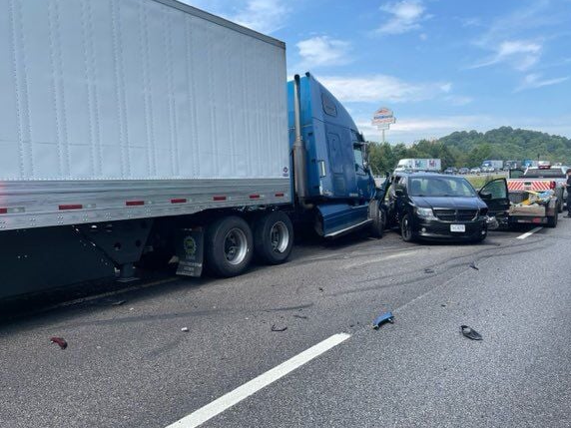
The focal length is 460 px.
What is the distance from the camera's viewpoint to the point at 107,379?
370cm

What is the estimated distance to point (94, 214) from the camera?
529cm

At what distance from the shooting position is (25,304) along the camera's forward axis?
5.98 meters

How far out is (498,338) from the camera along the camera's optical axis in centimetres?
448

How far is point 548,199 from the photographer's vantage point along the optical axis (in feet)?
43.4

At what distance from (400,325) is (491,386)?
1.44 meters

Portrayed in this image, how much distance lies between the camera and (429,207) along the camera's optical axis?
1046 cm

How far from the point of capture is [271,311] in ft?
17.9

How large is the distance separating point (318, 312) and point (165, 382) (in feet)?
7.23

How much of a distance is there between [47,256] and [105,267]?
784 mm

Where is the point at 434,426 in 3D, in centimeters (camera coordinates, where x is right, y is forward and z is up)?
(95, 293, -135)

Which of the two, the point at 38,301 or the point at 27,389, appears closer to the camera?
the point at 27,389

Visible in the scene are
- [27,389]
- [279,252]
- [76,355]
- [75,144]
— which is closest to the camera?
[27,389]

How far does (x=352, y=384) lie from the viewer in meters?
3.52

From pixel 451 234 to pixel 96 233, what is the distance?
24.7 feet

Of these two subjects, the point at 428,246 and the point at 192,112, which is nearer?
the point at 192,112

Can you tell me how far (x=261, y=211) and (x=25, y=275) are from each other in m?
4.12

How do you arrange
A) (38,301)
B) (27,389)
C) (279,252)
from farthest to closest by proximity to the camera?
(279,252) > (38,301) > (27,389)

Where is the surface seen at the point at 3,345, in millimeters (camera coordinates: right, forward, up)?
(-2721, 4483, -1273)

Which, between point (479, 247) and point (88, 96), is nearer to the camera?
point (88, 96)

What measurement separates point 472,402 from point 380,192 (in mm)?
9705

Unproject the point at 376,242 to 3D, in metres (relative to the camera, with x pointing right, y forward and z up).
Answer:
(2.20, 11.15, -0.70)

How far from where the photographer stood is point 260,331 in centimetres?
475
